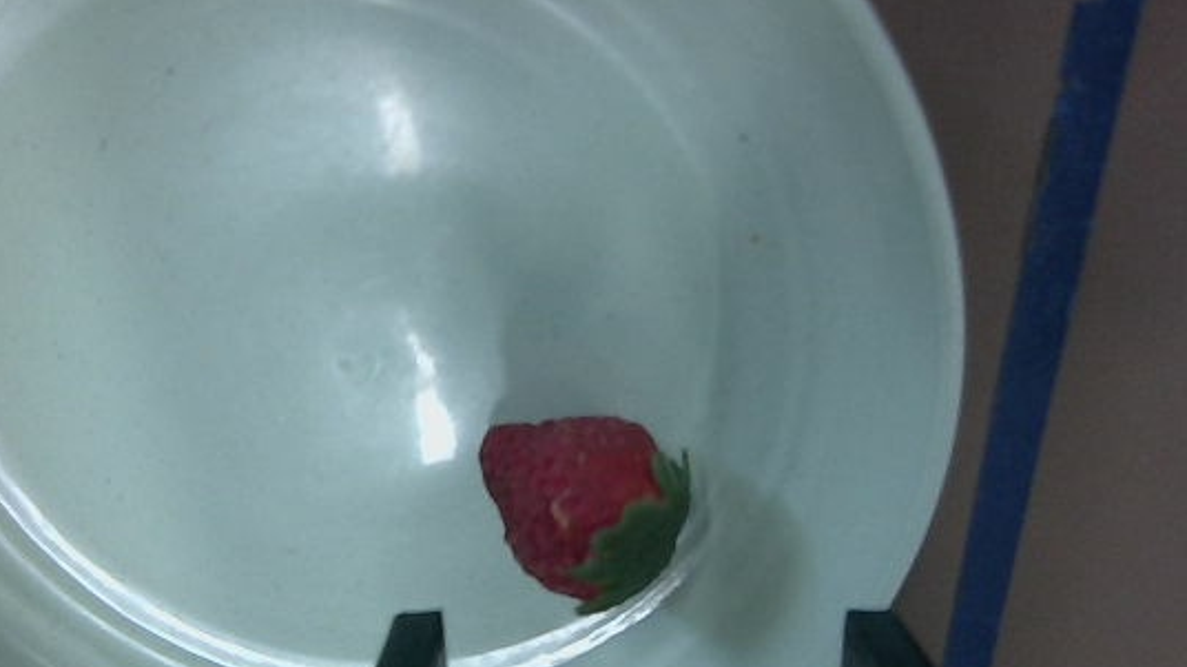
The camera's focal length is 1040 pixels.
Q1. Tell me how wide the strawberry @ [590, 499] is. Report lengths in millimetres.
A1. 31 millimetres.

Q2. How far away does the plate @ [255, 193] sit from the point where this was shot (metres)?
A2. 0.164 metres.

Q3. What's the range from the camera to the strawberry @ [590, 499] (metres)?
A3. 0.166 metres.

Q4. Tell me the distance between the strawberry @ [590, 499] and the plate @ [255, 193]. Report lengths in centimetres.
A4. 7.2 centimetres.

